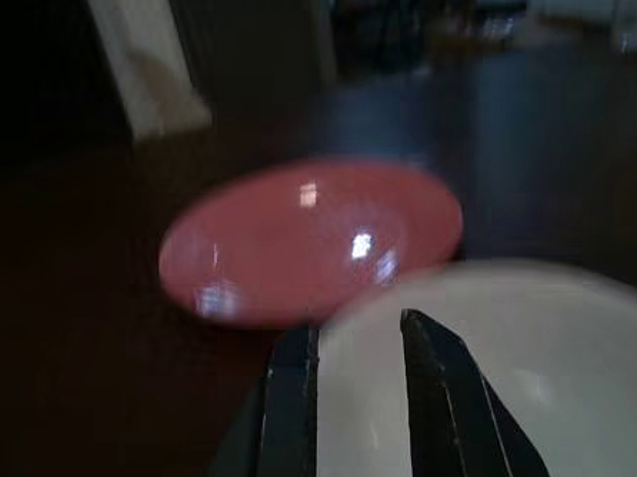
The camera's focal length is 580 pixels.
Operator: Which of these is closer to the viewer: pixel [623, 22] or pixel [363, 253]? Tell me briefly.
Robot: Should be pixel [363, 253].
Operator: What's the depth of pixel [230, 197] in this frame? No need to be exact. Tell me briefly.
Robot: Somewhere near 43 cm.
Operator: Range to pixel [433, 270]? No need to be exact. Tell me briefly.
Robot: Its depth is about 31 cm.
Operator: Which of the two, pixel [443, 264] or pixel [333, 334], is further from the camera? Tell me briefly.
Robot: The more distant is pixel [443, 264].
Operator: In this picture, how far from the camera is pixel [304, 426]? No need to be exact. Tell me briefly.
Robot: About 8 cm from the camera.
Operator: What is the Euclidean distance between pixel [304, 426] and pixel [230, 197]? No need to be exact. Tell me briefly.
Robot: That's roughly 37 cm.
